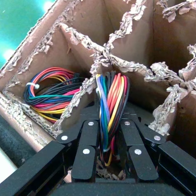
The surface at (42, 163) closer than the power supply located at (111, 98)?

Yes

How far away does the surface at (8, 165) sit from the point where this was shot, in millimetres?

185 mm

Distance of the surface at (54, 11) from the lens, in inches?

8.7 in

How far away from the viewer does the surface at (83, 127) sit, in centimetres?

11.7 cm

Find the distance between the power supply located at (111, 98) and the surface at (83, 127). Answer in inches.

1.3 in

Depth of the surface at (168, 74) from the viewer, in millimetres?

151 mm

